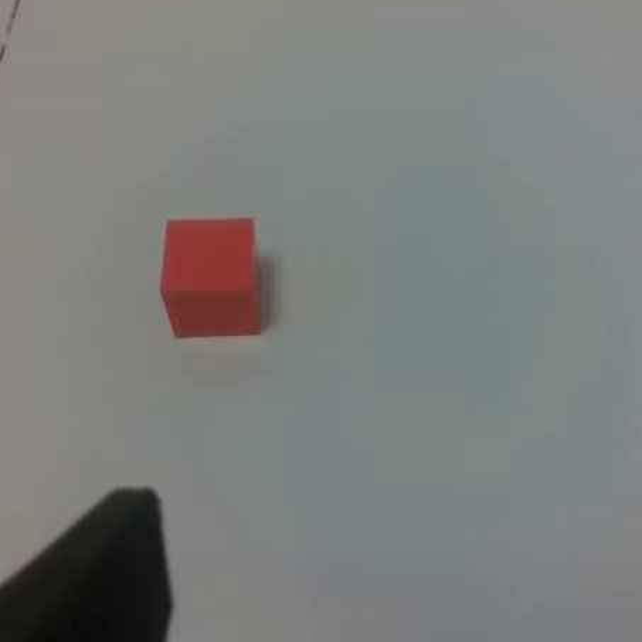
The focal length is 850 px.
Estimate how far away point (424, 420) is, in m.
0.380
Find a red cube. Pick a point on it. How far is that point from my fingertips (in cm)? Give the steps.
Where the fingertips would meet: at (404, 526), depth ≈ 12.0 cm
Red cube: at (211, 278), depth ≈ 38.0 cm
Ahead = object depth − fingertip depth = 38.0 − 12.0 = 26.0 cm
Right of the fingertips ≈ -7.6 cm
Down from the fingertips ≈ -4.4 cm
Distance = √(ahead² + right² + down²) = √(26.0² + (-7.6)² + (-4.4)²) = 27.4 cm
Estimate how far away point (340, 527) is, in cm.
35.1
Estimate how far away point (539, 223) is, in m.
0.449
